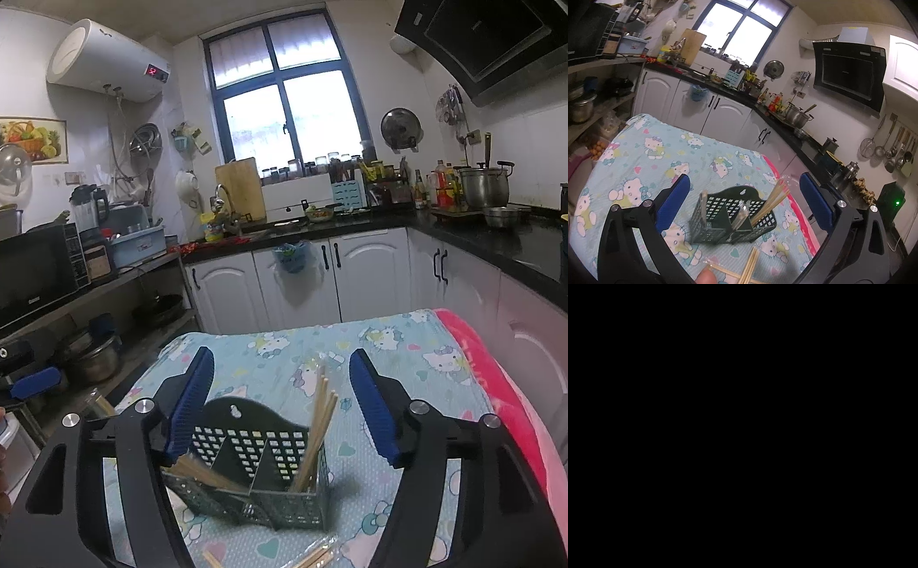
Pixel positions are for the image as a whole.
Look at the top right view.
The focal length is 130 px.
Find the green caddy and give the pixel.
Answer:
(731, 220)

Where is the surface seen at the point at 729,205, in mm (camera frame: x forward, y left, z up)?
(280, 29, -151)

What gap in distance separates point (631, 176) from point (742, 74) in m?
1.793

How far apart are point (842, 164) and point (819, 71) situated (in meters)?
1.106

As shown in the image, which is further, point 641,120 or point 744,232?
point 641,120

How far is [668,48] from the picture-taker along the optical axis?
120.1 centimetres

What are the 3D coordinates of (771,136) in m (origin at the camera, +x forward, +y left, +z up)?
(1.033, -0.229, 0.022)

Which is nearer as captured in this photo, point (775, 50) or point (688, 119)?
point (688, 119)

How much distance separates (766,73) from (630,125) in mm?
1827

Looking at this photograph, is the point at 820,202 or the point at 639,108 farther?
the point at 639,108

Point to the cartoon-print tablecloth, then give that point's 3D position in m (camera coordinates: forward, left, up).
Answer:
[659, 144], at (0.449, 0.319, -0.018)

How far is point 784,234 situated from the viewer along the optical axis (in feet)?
1.178

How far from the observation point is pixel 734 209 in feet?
0.962

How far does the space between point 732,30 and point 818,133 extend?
1.780 m

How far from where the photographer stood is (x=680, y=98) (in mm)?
1175

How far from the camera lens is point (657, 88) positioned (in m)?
1.046

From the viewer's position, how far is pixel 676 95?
1145 mm

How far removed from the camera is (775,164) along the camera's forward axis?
3.005 ft

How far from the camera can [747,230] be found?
0.762ft
